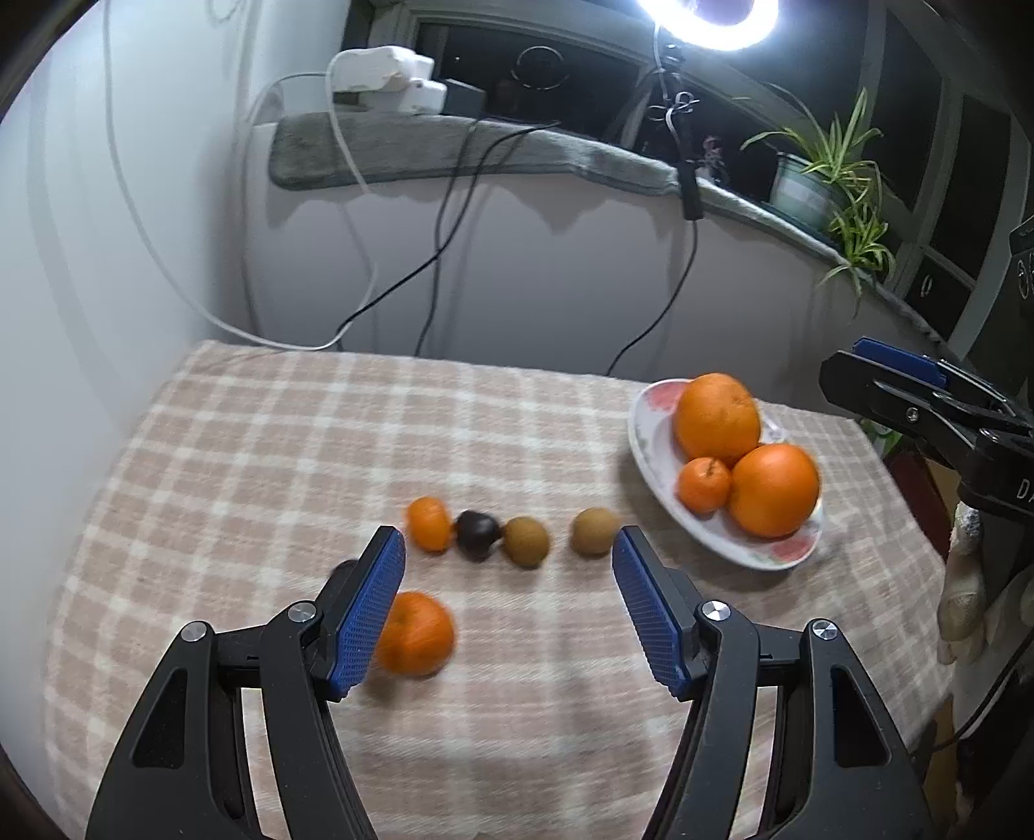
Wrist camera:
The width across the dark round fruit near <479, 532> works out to 23 mm.
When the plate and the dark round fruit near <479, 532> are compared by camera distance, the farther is the plate.
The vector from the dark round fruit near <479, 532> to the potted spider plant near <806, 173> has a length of 654 mm.
